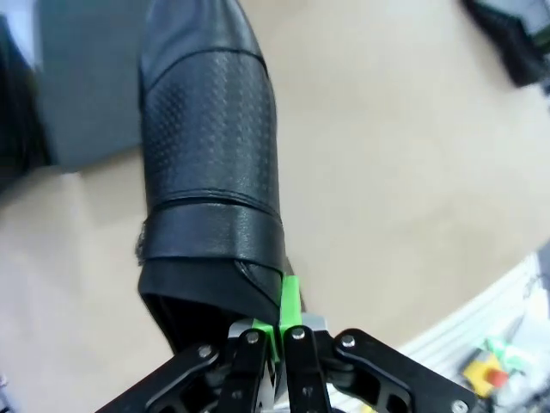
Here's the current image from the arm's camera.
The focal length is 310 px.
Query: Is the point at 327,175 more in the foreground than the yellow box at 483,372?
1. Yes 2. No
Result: 1. Yes
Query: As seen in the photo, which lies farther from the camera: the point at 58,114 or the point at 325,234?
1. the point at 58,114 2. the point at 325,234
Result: 2. the point at 325,234
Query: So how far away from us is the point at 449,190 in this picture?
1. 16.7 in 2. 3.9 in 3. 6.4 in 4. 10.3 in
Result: 1. 16.7 in
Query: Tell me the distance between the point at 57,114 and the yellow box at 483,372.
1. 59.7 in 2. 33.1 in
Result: 2. 33.1 in
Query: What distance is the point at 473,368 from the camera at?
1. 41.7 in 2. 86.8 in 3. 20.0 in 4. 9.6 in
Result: 3. 20.0 in
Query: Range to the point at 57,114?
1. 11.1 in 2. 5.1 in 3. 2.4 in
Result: 1. 11.1 in
